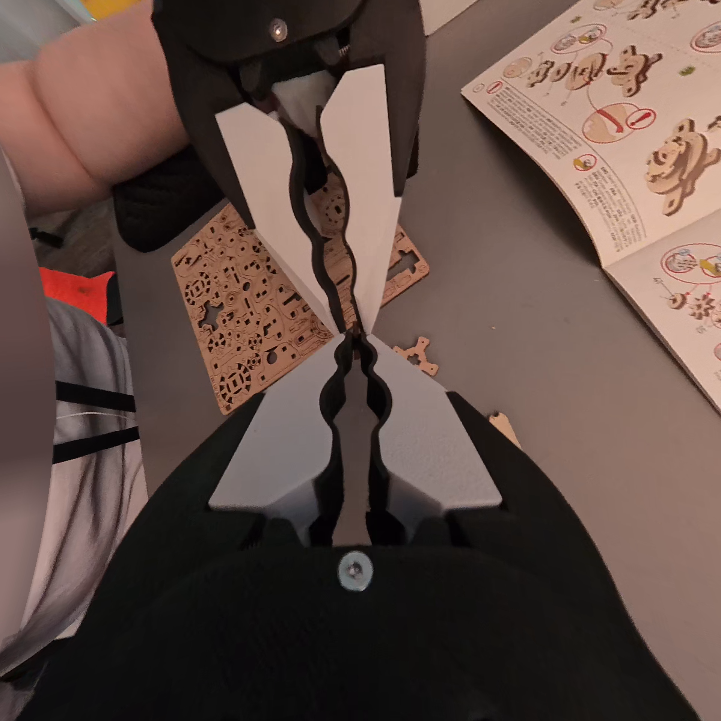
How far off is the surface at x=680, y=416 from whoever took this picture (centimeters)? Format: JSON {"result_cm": 13.0}
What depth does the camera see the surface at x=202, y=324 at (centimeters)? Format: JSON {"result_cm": 25.4}
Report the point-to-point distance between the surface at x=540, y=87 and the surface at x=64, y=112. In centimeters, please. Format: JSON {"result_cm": 34.6}
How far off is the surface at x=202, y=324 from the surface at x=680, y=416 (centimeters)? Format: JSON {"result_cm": 30.2}
